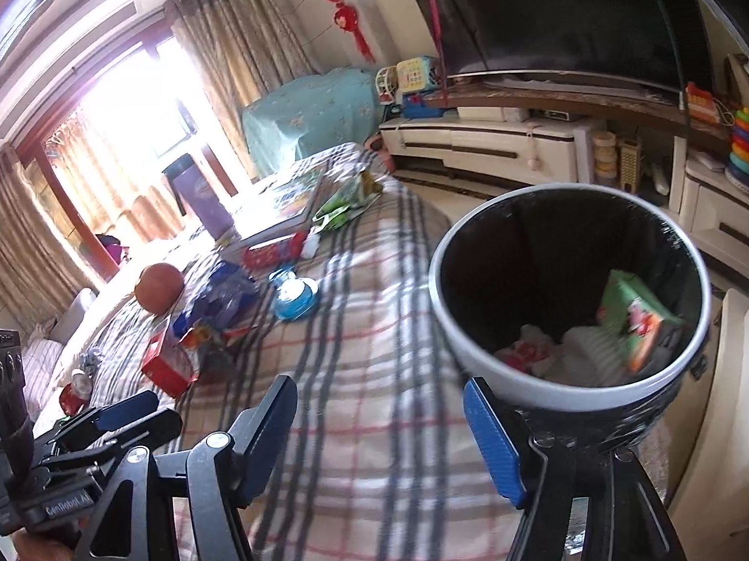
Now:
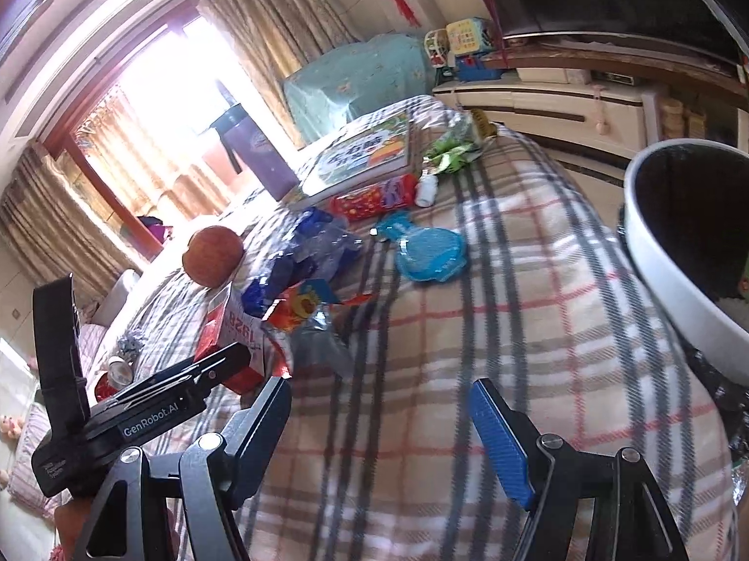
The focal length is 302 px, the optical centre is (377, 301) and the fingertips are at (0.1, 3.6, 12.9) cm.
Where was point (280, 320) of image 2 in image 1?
[190, 342]
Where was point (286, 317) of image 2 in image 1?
[194, 340]
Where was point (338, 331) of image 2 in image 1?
[232, 352]
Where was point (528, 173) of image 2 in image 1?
[385, 231]
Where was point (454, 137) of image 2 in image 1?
[343, 196]
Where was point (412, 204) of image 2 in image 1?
[298, 257]
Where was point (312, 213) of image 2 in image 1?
[223, 265]
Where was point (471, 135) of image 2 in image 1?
[357, 194]
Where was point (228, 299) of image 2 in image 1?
[168, 327]
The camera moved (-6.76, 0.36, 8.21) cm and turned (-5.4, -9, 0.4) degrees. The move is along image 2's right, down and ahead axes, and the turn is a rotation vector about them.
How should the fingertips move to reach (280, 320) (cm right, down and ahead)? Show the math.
Match in image 1: (190, 342)
Lens distortion: too large to triangulate
Estimated depth: about 15.0 cm
Right of the camera: about -5.0 cm
Down from the camera: about 1.0 cm
From the fingertips = (right, down, depth) - fingertips = (-5.0, 1.0, 15.0) - (0.1, 3.6, 12.9) = (-5.1, -2.6, 2.1) cm
Is that point where the fingertips would close? no
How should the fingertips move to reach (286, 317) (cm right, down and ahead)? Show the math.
Match in image 1: (194, 340)
Lens distortion: too large to triangulate
Estimated depth: about 15.0 cm
Right of the camera: about -4.7 cm
Down from the camera: about 0.8 cm
From the fingertips = (right, down, depth) - fingertips = (-4.7, 0.8, 15.0) - (0.1, 3.6, 12.9) = (-4.8, -2.8, 2.1) cm
Is that point where the fingertips would close? no
